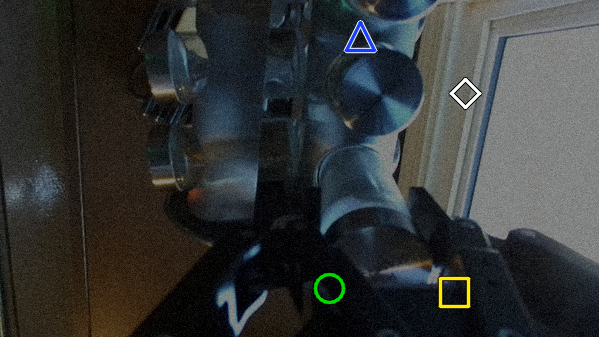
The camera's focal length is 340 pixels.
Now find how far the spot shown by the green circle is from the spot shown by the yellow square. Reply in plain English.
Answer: That's roughly 36 mm.
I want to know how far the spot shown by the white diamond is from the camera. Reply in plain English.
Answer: The spot shown by the white diamond sits about 575 mm away.
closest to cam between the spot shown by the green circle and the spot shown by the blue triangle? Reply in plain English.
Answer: That's the spot shown by the green circle.
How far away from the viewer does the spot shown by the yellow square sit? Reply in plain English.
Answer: Estimated at 93 mm.
